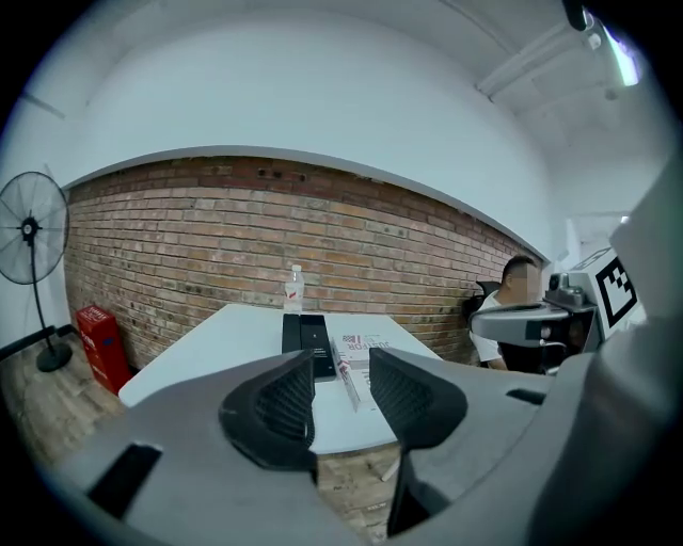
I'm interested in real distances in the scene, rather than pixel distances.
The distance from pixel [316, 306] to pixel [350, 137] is 30.9 in.
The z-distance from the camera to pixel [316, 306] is 30.0 in.
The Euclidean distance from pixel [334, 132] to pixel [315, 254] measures 21.4 in.
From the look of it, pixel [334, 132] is 21.6 in from the camera.
